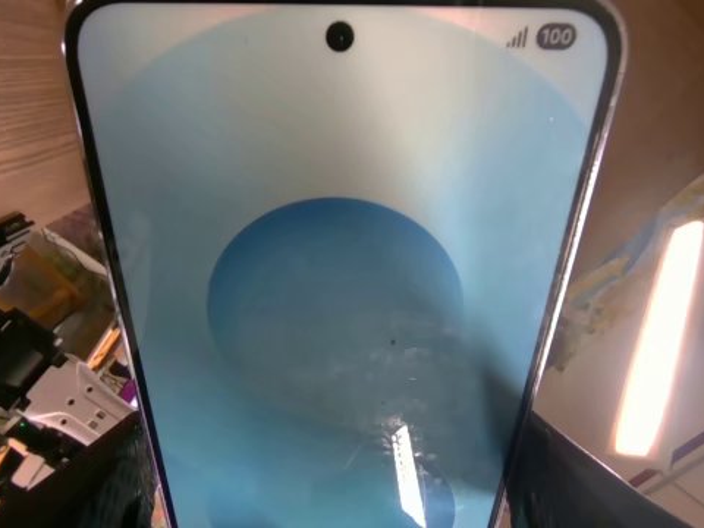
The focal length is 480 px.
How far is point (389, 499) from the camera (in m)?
0.10
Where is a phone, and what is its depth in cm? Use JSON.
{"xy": [342, 148], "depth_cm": 6.9}
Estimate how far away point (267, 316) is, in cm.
8.0
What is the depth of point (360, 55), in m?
0.06
